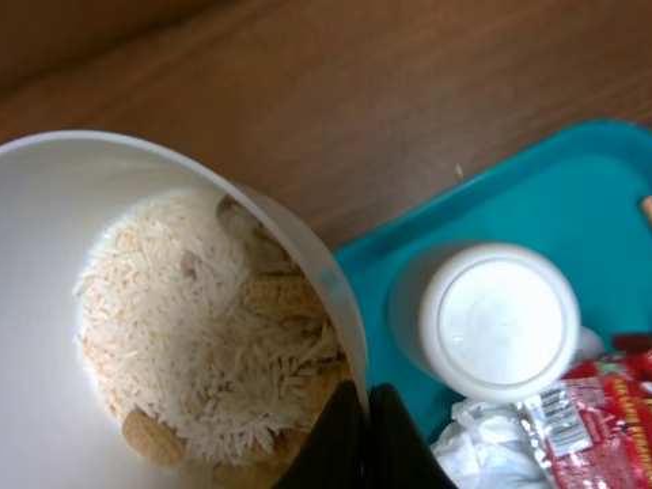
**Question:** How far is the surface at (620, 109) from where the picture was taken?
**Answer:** Close to 234 millimetres.

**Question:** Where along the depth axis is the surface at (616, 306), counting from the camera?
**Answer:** Roughly 222 millimetres from the viewpoint.

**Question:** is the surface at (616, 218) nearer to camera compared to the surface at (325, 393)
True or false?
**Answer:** false

